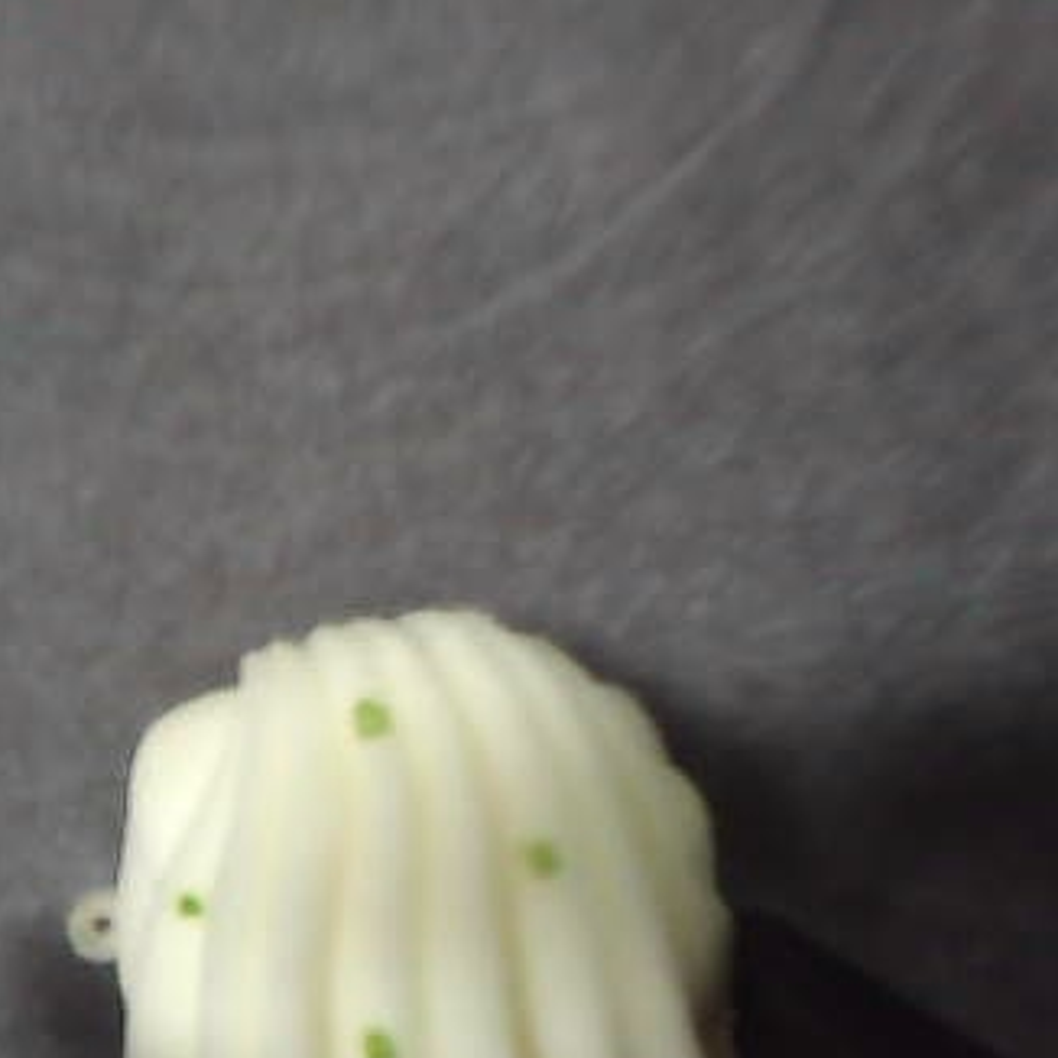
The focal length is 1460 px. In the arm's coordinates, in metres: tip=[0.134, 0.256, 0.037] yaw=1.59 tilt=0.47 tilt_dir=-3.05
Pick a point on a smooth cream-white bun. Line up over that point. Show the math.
Smooth cream-white bun: at (410, 926)
Spot straight below the gripper: (329, 966)
Offset right in the image ≈ 0.007 m
Offset up in the image ≈ 0.005 m
Image right, in the arm's axes = (cos(yaw), sin(yaw)) = (cos(1.59), sin(1.59)) = (-0.019, 1.000)
Image up, in the arm's axes = (-sin(yaw), cos(yaw)) = (-1.000, -0.019)
Move = offset right × image right + offset up × image up = 0.007 × (-0.019, 1.000) + 0.005 × (-1.000, -0.019) = (-0.005, 0.007) m
New position = tip + move = (0.134, 0.256) + (-0.005, 0.007) = (0.129, 0.263) m
Length of the move = √((-0.005)² + 0.007²) = 0.009 m
Lined up before the move (within 0.02 m)? 0.009 < 0.02, so yes
